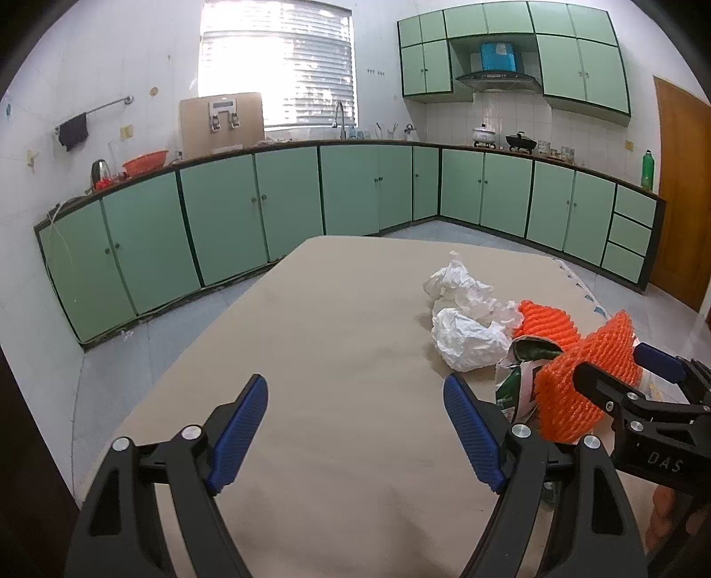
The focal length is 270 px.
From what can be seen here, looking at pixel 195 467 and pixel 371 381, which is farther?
pixel 371 381

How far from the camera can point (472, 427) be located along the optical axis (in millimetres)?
83

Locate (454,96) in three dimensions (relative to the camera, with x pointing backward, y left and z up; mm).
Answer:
(-2053, -1006, 2096)

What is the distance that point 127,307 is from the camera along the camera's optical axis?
3.601 feet

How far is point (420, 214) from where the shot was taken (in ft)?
7.76

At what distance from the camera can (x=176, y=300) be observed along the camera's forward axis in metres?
1.30

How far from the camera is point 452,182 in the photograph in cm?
228.1

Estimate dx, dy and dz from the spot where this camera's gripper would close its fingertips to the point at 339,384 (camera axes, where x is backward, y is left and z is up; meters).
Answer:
(-0.094, 0.014, -0.035)

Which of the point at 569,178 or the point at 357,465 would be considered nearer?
the point at 357,465

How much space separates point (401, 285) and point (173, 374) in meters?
0.31

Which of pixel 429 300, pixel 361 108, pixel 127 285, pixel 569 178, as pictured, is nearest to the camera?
pixel 429 300

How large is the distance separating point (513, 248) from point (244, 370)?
218.2 centimetres

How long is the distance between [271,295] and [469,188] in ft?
7.79

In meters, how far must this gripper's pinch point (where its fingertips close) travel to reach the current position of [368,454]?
0.08

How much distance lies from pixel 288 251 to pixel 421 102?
2443 mm

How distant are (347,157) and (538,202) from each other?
1.53 m

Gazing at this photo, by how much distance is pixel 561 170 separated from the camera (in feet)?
4.74

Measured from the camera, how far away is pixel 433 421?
0.19 meters

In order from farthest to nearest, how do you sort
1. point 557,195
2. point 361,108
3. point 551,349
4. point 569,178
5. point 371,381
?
point 361,108 → point 557,195 → point 569,178 → point 371,381 → point 551,349

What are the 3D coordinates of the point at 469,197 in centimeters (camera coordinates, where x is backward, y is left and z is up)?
(-220.9, -104.2, 96.4)

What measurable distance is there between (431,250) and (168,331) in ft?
4.24

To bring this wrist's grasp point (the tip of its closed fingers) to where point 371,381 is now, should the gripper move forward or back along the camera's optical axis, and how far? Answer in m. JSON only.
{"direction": "forward", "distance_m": 0.096}

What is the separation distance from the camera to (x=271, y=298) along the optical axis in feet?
1.16

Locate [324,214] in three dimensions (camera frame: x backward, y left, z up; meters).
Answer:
(-1.739, 0.209, 0.584)

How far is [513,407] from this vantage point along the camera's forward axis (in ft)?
0.49

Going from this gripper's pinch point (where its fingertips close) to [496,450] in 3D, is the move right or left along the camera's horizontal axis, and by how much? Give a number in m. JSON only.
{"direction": "right", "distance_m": 0.043}

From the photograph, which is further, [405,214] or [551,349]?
[405,214]
